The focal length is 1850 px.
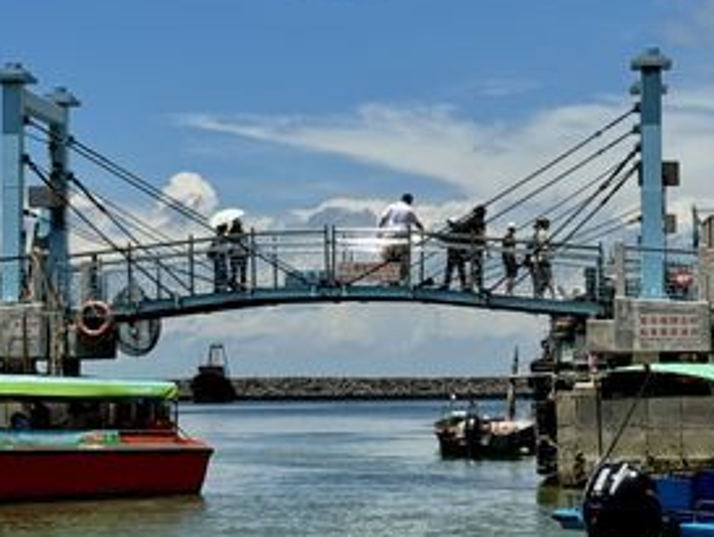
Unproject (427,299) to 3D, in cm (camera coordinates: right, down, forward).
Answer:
(142, 63, 3715)

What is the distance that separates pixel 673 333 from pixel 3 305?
1392 centimetres

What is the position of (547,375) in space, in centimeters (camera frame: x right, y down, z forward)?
(452, 254, 4374)

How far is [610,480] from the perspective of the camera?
18700 mm

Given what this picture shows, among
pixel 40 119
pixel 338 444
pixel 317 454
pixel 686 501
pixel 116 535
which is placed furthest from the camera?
pixel 338 444

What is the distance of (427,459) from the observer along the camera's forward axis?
56.2 metres

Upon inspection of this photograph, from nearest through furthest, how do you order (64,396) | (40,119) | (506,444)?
(64,396), (40,119), (506,444)

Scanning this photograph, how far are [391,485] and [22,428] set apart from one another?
11325mm

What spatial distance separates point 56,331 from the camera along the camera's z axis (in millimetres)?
37364

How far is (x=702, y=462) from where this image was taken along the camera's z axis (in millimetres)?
29561

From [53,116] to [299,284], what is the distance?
7696 millimetres

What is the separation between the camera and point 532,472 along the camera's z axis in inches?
1772

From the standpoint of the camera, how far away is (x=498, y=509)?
32.3 m

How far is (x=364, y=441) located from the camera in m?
77.7

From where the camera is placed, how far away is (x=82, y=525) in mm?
28134

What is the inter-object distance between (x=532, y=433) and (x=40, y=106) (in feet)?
59.9

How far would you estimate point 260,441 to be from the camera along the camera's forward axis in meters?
77.5

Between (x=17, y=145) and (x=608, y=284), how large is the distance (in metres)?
12.5

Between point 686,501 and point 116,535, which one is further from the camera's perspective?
point 116,535

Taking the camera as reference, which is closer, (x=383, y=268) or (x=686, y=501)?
(x=686, y=501)

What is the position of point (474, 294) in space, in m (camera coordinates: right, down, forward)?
(2.36, 0.53, 37.07)

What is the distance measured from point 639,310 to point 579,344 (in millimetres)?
10241

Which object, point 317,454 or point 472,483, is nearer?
point 472,483
